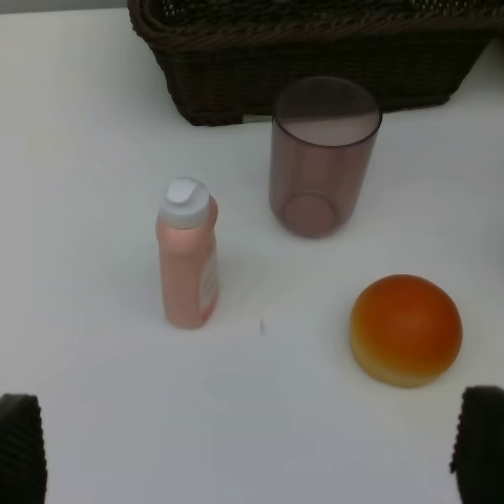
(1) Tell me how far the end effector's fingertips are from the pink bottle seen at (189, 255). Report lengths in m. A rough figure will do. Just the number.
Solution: 0.23
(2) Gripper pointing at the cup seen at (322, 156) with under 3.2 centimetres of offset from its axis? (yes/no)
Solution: No
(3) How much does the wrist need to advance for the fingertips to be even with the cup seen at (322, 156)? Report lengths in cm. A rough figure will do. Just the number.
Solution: 27
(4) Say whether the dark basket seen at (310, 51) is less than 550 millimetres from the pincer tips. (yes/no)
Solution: Yes
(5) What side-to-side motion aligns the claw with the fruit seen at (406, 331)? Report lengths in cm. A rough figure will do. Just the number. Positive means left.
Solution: -10
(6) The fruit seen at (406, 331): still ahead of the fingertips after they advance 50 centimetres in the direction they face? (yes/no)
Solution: No
